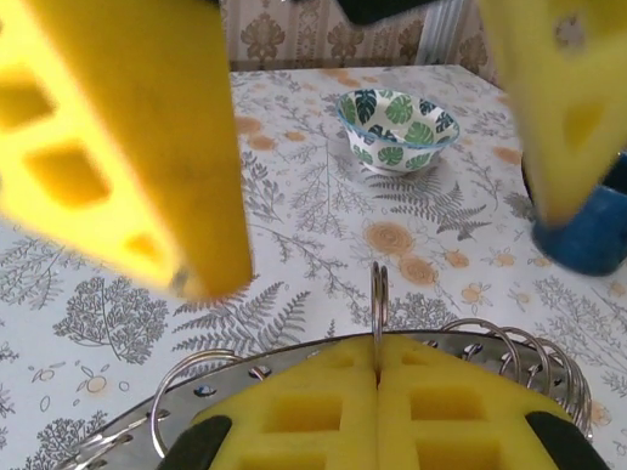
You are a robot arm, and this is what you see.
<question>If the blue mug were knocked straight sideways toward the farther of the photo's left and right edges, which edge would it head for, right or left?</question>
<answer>left</answer>
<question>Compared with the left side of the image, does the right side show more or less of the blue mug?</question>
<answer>more</answer>
